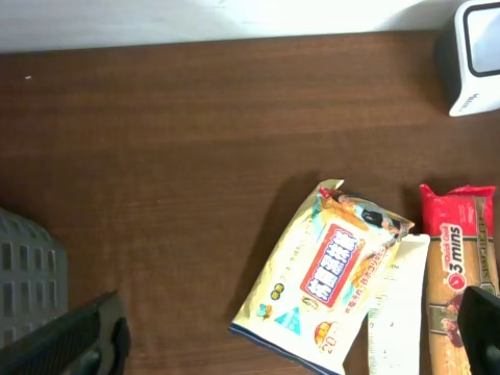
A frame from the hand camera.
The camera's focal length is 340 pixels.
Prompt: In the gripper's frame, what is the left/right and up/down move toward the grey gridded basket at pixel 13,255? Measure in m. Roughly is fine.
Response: 0.25 m left / 0.11 m down

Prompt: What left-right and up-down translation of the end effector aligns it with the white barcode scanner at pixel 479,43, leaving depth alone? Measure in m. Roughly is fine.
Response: 0.23 m right / 0.05 m up

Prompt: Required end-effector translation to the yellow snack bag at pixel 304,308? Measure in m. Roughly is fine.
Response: 0.01 m right / 0.21 m down / 0.20 m forward

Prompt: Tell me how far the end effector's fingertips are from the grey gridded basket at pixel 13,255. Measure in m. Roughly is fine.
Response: about 0.33 m

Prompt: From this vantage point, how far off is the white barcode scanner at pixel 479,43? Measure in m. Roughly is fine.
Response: about 0.41 m

